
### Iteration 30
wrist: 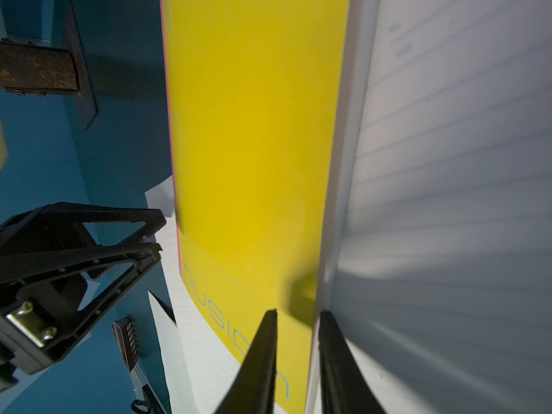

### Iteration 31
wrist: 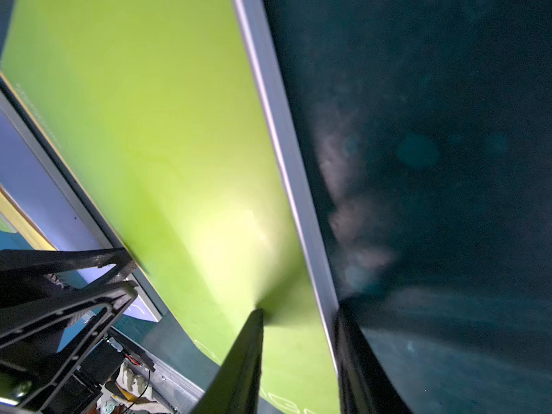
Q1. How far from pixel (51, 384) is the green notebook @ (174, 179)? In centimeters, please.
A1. roughly 14.2 cm

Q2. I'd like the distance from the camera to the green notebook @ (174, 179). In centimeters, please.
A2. roughly 8.6 cm

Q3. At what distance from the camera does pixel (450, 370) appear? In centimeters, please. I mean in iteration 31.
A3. roughly 7.9 cm

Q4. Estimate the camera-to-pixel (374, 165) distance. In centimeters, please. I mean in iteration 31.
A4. roughly 5.5 cm

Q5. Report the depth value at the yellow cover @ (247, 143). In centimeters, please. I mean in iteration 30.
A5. roughly 10.5 cm

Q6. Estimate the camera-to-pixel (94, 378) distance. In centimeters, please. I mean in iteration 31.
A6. roughly 49.2 cm

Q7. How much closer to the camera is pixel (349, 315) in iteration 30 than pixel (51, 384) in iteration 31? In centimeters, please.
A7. 4.2 cm

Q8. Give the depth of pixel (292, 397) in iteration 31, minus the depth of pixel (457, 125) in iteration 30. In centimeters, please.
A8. 8.6 cm

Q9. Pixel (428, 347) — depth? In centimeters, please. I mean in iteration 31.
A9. roughly 7.8 cm

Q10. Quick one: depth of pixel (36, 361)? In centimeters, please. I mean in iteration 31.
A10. roughly 13.7 cm

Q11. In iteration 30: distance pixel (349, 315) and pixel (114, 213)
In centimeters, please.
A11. roughly 18.1 cm

